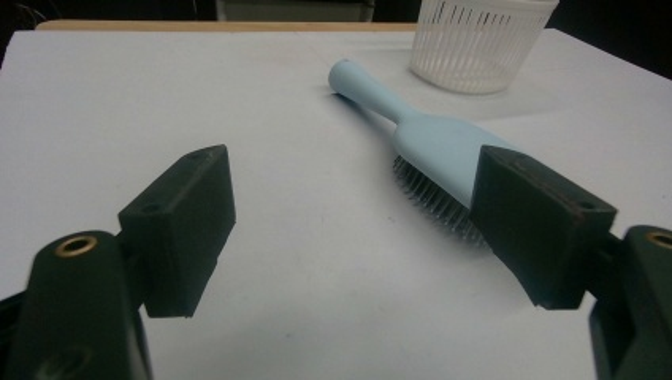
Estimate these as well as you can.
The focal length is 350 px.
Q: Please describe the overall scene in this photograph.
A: A light blue hairbrush with dark bristles lies on a white tabletop, with a whitish slotted plastic basket standing behind it. The two dark jaws of a gripper extend into the foreground from the left and right, and the right jaw partly covers the brush. The background beyond the table is mostly dark.
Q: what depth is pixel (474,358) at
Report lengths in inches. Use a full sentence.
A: The photo places pixel (474,358) at a depth of 6.1 inches.
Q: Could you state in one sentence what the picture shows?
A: The picture shows a dark two-jawed gripper over a white table that holds a light blue hairbrush and a pale slotted plastic basket.
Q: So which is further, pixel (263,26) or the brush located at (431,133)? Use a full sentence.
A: Depth comparison of pixel (263,26) and the brush located at (431,133): the farther is pixel (263,26).
